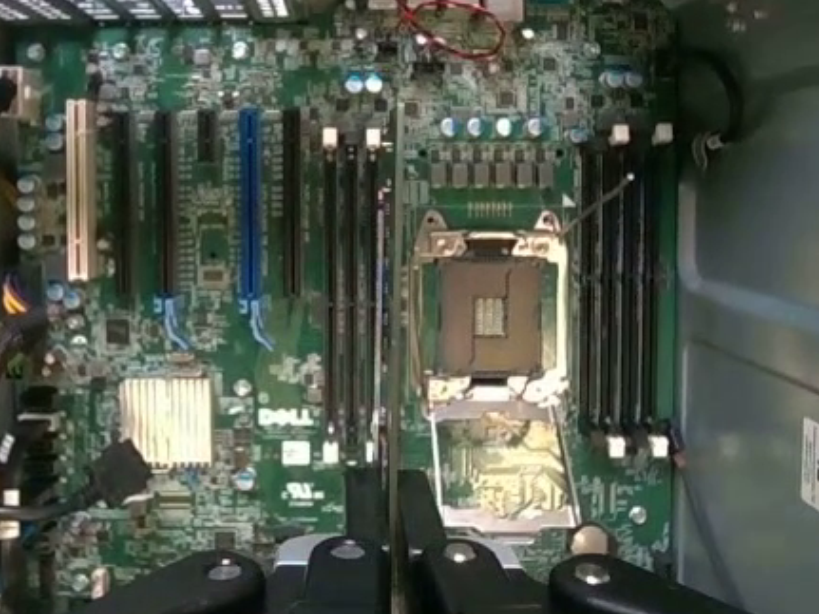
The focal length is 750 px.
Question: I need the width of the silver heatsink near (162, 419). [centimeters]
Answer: 4.3 cm

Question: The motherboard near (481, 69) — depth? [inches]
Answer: 14.3 in

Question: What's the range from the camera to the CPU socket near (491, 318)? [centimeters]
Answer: 36.6 cm

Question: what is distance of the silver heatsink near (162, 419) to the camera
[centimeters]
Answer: 36.3 cm

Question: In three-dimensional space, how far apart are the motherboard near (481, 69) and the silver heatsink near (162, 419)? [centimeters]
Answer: 23.1 cm

